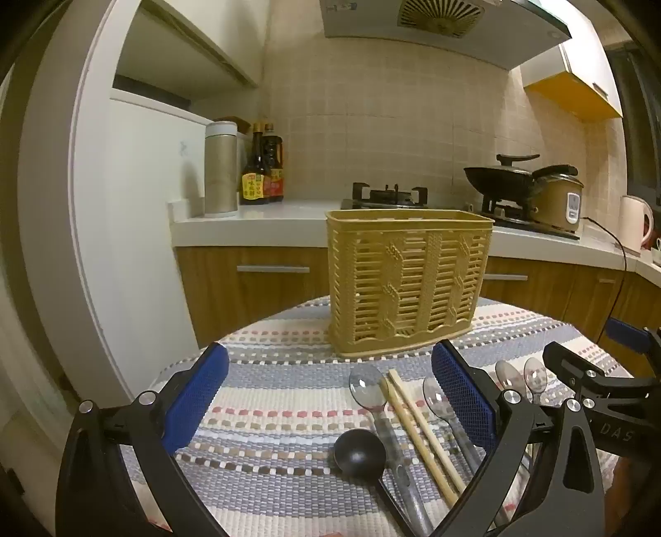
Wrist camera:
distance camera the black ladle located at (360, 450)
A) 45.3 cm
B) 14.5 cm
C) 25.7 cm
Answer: B)
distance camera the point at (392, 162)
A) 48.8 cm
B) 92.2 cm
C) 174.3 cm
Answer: B)
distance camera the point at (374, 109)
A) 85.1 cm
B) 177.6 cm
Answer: A)
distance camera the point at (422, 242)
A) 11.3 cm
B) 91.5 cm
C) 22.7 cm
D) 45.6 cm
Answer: C)
